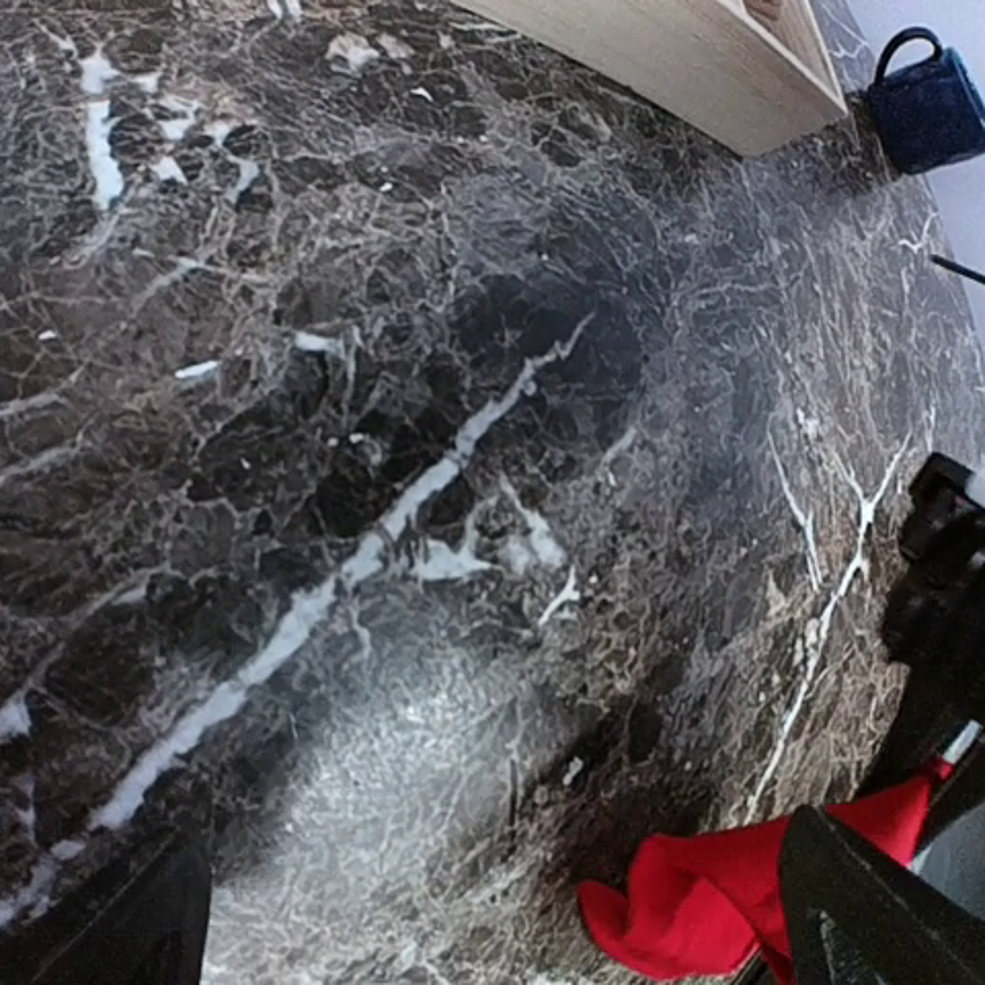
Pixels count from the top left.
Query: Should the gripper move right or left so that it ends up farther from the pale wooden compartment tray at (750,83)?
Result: left
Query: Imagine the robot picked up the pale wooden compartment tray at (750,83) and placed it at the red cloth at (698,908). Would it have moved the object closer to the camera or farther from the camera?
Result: closer
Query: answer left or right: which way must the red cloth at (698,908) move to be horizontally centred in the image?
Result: left
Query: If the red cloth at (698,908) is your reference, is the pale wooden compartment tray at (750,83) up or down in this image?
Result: up
